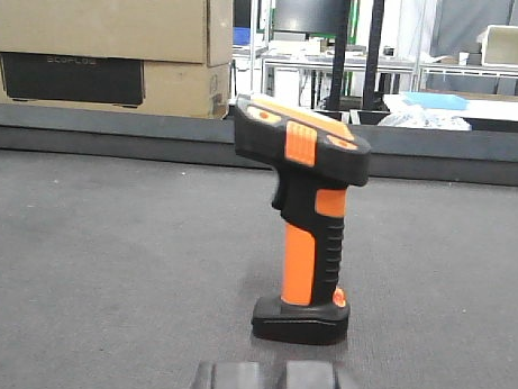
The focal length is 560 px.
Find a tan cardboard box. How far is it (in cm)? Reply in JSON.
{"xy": [165, 30], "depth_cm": 91.0}
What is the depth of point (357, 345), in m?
0.447
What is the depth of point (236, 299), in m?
0.507
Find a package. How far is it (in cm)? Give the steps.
Location: (167, 89)
Opposite edges: (81, 108), (84, 56)
Size in pixels = sqrt((84 - 81)^2 + (108 - 56)^2) = 52 px
Actual size: about 8.7 cm
Depth = focal length * actual size / size in pixels = 560 * 8.7 / 52 = 93.7 cm
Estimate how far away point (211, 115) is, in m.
0.998
